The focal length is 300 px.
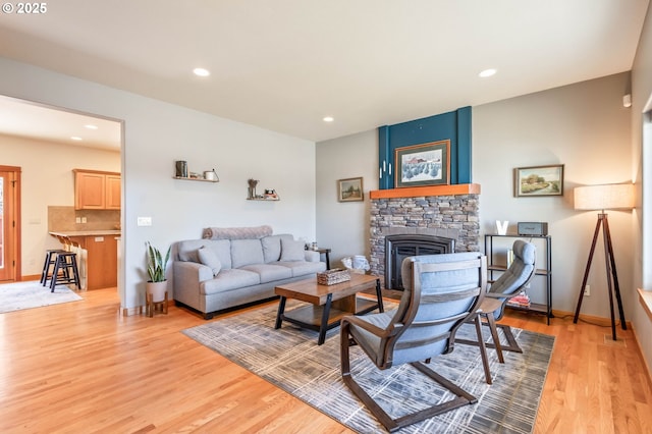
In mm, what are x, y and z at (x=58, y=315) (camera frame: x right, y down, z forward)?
(-3386, 1245, 3826)

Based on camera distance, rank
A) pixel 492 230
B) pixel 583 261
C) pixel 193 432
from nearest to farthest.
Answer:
pixel 193 432
pixel 583 261
pixel 492 230

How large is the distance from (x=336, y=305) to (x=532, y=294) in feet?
8.24

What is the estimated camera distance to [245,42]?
8.80ft

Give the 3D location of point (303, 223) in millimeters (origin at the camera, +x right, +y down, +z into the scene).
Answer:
(-465, 134, 6133)

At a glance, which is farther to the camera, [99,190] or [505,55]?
[99,190]

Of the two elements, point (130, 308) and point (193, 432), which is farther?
point (130, 308)

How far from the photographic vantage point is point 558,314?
3.70m

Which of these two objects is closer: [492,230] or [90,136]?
[492,230]

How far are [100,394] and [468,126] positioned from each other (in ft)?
16.2

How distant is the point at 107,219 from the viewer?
6.85 meters

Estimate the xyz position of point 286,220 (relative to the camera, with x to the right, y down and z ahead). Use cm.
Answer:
(-76, 7, 585)

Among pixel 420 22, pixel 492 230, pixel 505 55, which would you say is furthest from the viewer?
pixel 492 230

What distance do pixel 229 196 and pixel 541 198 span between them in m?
4.45

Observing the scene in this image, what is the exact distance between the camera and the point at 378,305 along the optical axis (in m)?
3.69

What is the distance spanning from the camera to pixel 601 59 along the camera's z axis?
301cm

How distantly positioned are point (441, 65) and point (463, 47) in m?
0.36

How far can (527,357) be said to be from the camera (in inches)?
103

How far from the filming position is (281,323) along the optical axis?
11.1ft

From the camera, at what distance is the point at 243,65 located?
3.11 metres

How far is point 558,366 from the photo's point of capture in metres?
2.46

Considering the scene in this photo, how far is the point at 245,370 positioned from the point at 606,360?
9.92 ft

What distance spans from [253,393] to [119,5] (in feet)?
9.66
